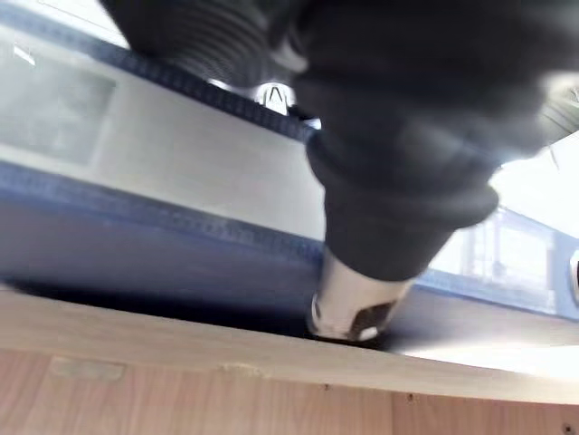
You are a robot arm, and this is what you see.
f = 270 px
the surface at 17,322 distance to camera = 121 mm
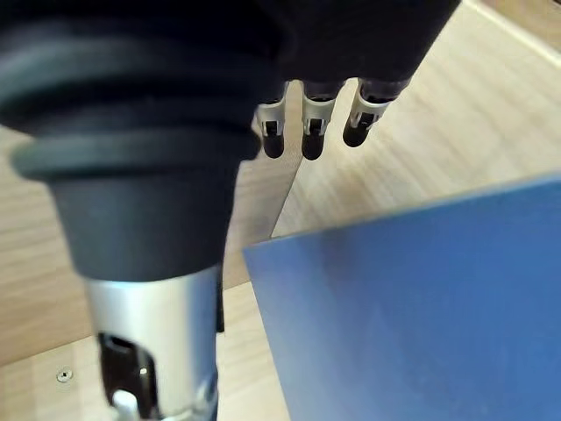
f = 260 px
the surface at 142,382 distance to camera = 65 mm
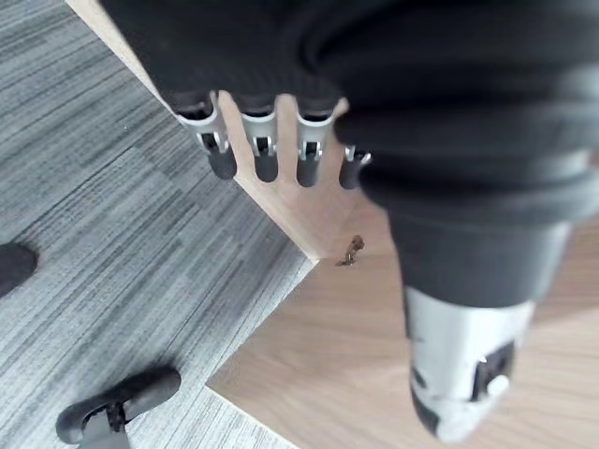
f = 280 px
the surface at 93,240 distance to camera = 502 mm
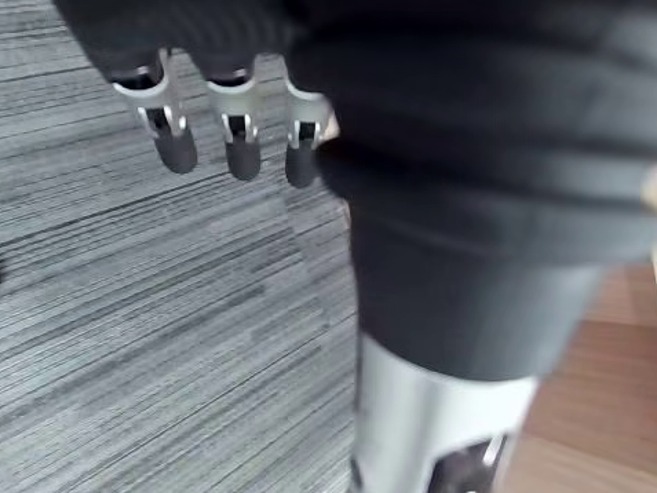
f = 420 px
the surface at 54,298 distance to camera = 489 mm
